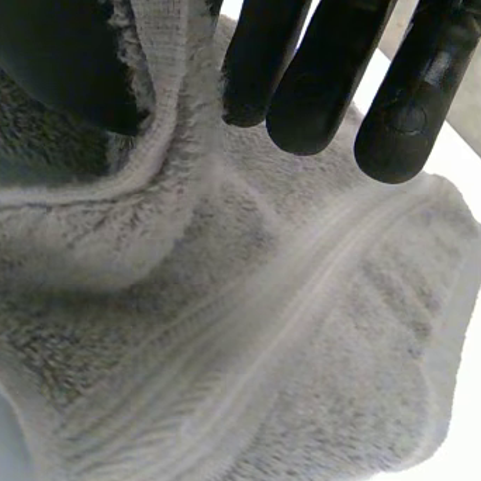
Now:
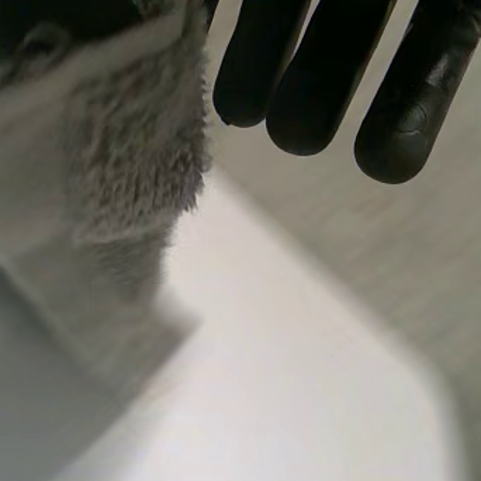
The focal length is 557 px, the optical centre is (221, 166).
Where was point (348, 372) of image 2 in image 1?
out of view
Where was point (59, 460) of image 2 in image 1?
out of view
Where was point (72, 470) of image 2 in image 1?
out of view
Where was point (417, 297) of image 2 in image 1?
out of view
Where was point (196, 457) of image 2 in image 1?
out of view
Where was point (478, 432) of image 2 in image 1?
out of view
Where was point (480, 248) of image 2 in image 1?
out of view
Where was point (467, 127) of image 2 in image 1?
out of view
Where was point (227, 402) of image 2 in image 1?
out of view
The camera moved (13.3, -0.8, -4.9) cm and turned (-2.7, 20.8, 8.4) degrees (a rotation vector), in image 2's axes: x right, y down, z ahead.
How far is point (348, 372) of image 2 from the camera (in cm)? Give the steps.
Same point in image 1: out of view, so can't triangulate
Estimated depth: about 58.1 cm
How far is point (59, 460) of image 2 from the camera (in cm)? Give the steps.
Same point in image 1: out of view, so can't triangulate
Estimated depth: about 32.4 cm
